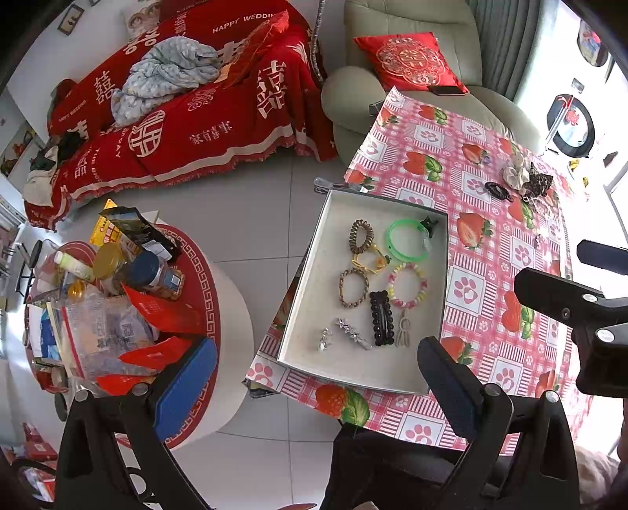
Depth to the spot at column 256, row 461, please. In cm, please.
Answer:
71
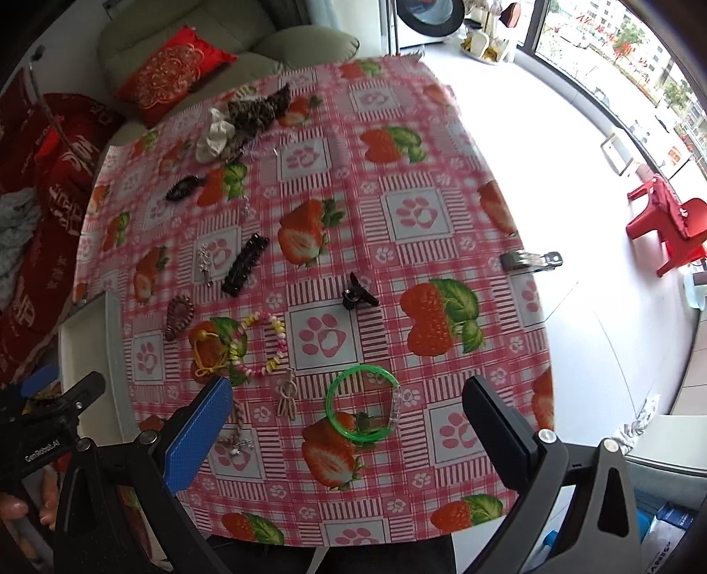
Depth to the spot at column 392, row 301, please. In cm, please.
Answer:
28
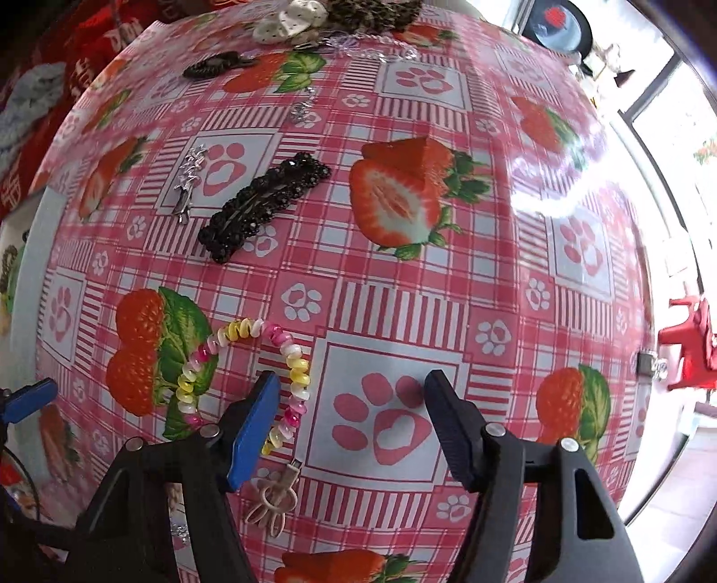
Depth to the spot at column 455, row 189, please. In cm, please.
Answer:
14
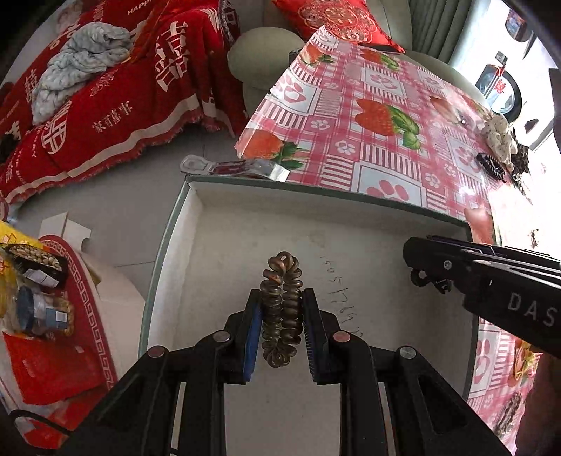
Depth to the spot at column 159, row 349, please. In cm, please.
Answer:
7
